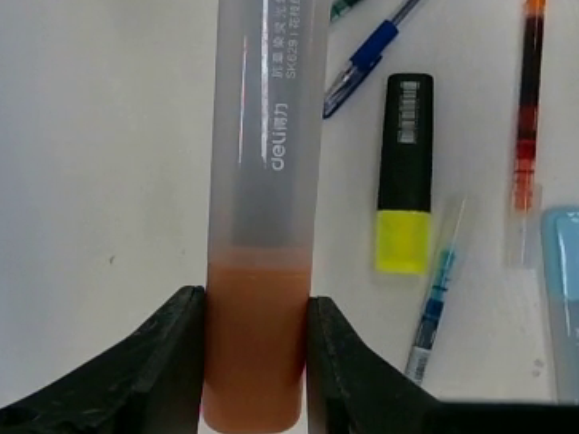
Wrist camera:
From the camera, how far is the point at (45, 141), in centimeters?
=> 38.3 centimeters
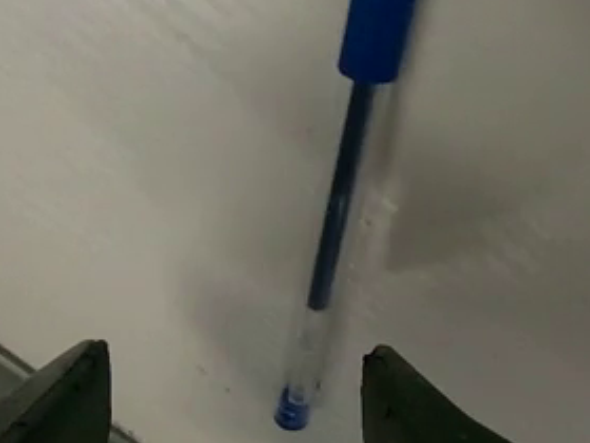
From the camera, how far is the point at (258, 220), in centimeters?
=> 16.4 centimeters
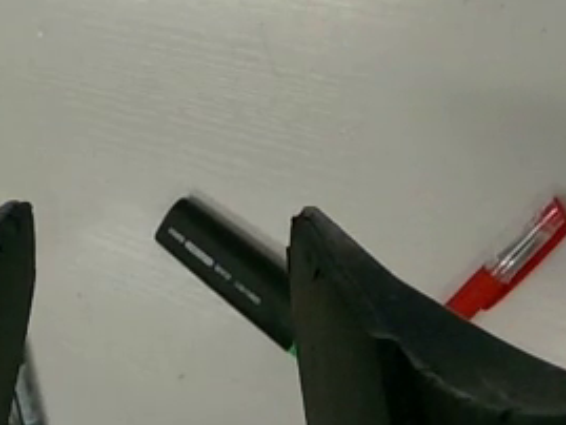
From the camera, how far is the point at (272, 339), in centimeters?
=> 34.8 centimeters
